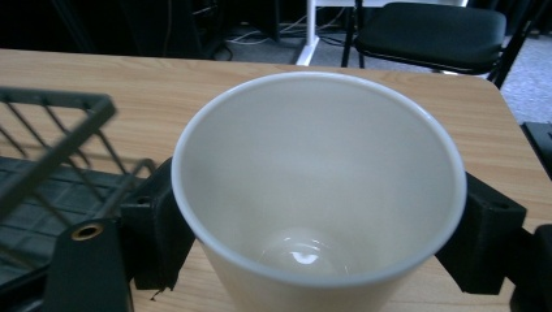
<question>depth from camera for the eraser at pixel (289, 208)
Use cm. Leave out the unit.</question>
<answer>No eraser visible.</answer>
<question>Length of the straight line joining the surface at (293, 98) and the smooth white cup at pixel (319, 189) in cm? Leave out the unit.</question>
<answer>4.1</answer>
